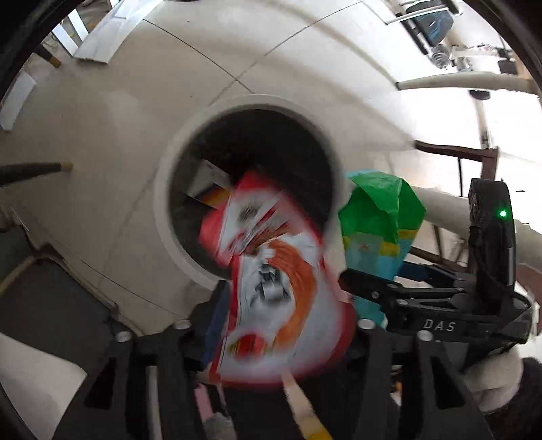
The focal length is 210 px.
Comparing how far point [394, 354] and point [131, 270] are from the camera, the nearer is point [394, 354].
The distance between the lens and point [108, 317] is 0.423 m.
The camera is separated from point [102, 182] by 0.382 m.
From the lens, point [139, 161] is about 0.414 m away.
